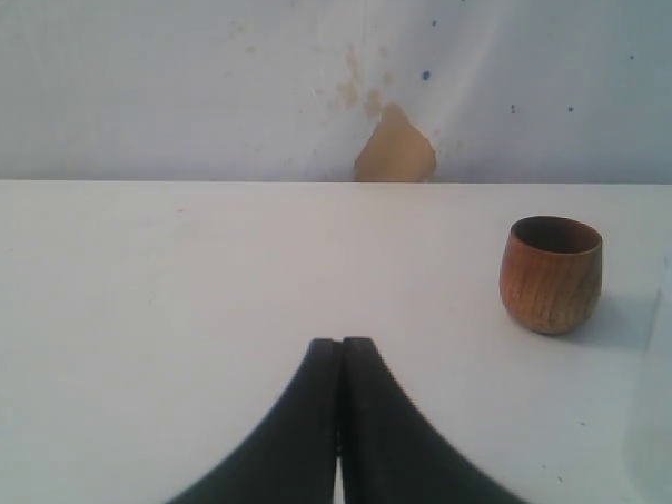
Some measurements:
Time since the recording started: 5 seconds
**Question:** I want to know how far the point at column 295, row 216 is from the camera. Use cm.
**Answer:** It's about 56.8 centimetres away.

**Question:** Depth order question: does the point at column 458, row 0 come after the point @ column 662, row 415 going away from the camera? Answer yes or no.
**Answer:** Yes

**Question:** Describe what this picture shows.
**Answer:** A dark gripper points out over a white tabletop with a brown wooden cup on the right and a stained pale wall behind.

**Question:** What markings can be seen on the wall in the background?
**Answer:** The pale wall has tan patches and a few small dark spots.

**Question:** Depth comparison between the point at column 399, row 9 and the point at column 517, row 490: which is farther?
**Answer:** The point at column 399, row 9, by depth.

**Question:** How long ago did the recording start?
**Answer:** The recording started 5 seconds ago.

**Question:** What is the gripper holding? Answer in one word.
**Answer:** Nothing

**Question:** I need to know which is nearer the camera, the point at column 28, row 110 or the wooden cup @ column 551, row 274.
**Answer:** The wooden cup @ column 551, row 274 is nearer.

